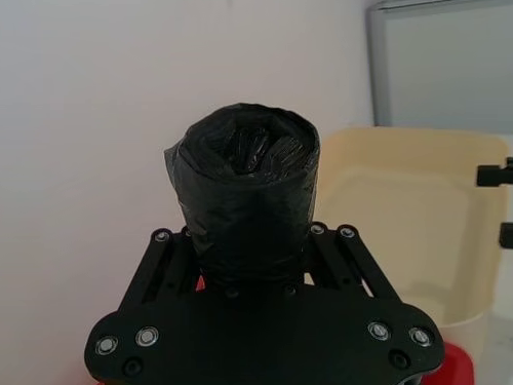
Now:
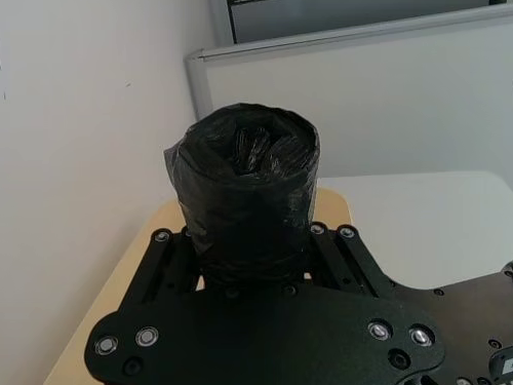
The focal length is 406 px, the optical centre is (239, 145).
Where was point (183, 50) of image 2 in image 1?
[364, 3]
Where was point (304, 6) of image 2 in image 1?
out of view
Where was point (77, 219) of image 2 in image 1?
hidden
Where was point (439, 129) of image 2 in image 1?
out of view
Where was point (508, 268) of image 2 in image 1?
out of view
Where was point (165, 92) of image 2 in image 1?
[345, 40]
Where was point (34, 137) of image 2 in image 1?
[248, 63]
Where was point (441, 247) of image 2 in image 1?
out of view
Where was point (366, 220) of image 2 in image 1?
out of view
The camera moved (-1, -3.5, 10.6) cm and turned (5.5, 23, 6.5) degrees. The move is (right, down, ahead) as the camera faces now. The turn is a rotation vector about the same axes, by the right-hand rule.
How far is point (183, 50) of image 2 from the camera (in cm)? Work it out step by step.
Match in image 1: (364, 3)
Lens distortion: small
Corrected for the turn = (364, 3) rotated by (-5.5, -23, -6.5) degrees = (183, 46)
Shift in y = 46 − 50 = -4 px, too small to triangulate
Estimated depth ≈ 73.7 cm
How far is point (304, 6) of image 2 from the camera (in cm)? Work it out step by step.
Match in image 1: out of view, so can't triangulate
Estimated depth ≈ 92.9 cm
